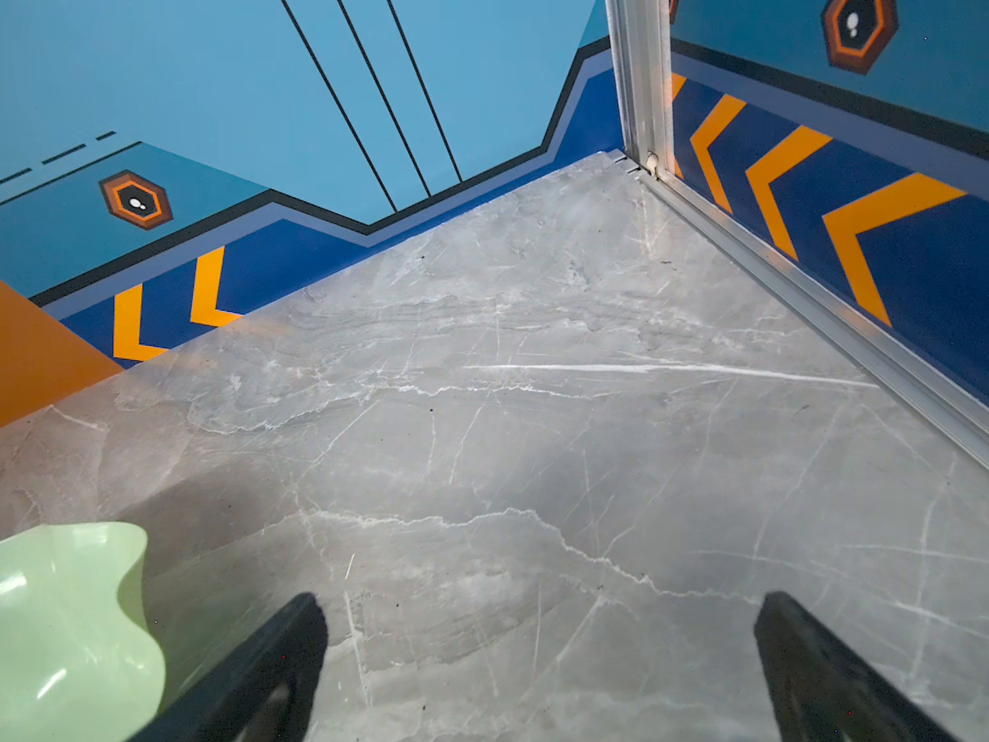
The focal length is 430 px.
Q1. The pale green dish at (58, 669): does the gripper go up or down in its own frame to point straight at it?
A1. Move the gripper down.

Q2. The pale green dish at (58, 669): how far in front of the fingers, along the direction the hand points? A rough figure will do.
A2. Approximately 7 centimeters.

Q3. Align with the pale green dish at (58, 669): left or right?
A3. Going by the photo, left.

